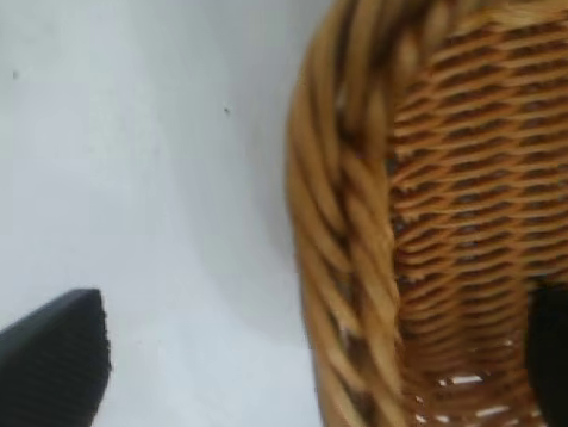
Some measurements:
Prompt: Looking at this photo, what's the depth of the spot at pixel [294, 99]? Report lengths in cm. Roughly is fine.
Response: 18 cm

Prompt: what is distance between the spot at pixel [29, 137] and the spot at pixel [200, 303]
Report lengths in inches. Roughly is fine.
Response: 3 in

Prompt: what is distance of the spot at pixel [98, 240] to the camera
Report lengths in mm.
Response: 184 mm

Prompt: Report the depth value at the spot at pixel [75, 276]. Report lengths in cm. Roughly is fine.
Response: 19 cm

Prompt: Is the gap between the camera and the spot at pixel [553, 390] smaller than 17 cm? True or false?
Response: True

